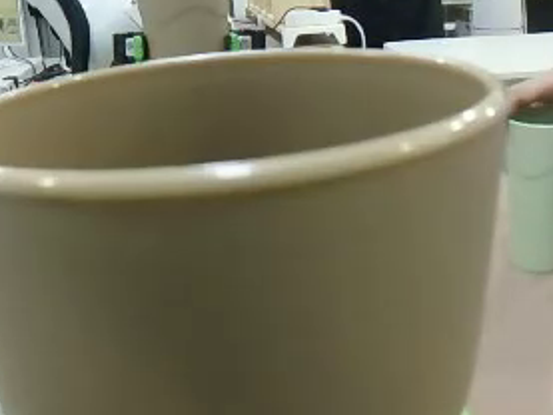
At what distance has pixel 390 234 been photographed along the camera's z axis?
0.208 ft

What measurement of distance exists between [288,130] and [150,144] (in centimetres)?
2.3

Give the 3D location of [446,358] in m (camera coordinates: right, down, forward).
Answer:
(0.019, 0.017, 0.077)

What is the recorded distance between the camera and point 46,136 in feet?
0.345

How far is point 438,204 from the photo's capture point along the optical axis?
0.216 ft

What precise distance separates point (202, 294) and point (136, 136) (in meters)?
0.060

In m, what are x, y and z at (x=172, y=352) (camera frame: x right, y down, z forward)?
(-0.009, 0.013, 0.064)

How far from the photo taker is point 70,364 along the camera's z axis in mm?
67

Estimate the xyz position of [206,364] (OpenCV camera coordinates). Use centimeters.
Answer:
(-0.6, 1.4, 6.4)

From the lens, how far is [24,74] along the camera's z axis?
9.149 ft

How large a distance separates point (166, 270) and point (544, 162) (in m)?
0.669

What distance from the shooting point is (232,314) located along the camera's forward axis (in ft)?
0.204

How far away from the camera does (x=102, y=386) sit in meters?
0.067

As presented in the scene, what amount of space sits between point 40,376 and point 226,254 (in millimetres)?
27

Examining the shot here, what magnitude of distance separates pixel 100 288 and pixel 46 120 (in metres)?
0.052

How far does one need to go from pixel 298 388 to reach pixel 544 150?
2.143 feet

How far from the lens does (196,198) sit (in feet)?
0.188

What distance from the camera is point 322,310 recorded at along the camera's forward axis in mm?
64
